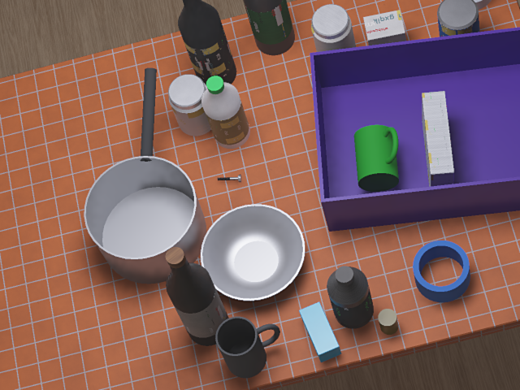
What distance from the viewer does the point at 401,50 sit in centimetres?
295.0

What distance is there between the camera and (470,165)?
293.6 centimetres

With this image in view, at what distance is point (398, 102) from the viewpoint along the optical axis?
3.014 metres

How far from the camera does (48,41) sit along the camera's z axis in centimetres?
424.9

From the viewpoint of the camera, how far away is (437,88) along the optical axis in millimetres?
3015

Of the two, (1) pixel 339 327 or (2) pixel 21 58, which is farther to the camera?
(2) pixel 21 58

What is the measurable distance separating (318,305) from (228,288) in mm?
166

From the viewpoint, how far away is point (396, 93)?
9.922ft

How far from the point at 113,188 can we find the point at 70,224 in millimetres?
116

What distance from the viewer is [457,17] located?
2.951 m

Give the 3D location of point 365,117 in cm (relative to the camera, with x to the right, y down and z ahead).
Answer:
(19.2, -14.2, 301.2)

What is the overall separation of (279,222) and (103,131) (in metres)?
0.407

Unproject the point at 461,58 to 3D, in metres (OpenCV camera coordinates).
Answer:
(0.366, -0.248, 2.983)

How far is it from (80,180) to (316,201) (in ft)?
1.464

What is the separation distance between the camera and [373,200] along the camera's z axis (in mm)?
2821

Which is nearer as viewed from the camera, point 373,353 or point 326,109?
point 373,353
